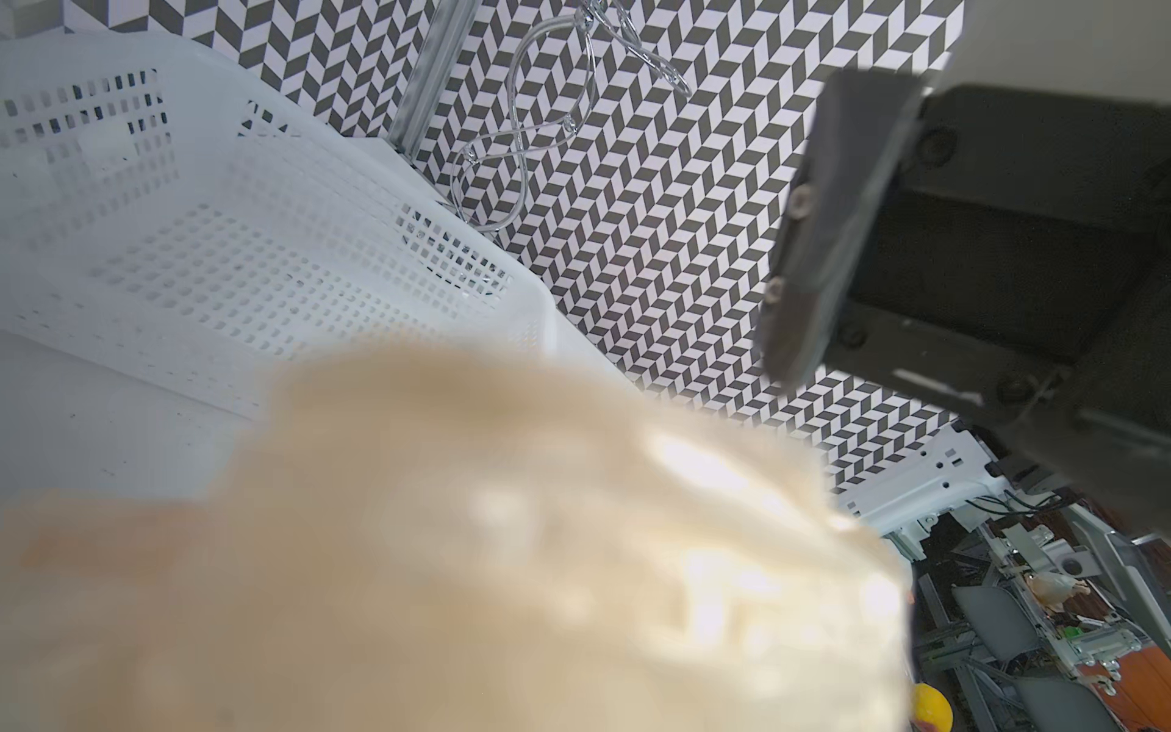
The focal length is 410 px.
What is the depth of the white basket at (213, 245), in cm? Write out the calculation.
Actual span ≈ 25.3 cm
Opposite edges: (201, 401), (306, 113)
Span in the image = √((306 - 201)² + (401 - 113)²) = 307 px
Depth = focal length × actual span / span in the image = 410 × 25.3 / 307 = 33.8 cm
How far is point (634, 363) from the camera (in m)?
0.750
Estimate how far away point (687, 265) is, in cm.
65.9
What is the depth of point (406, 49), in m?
0.549
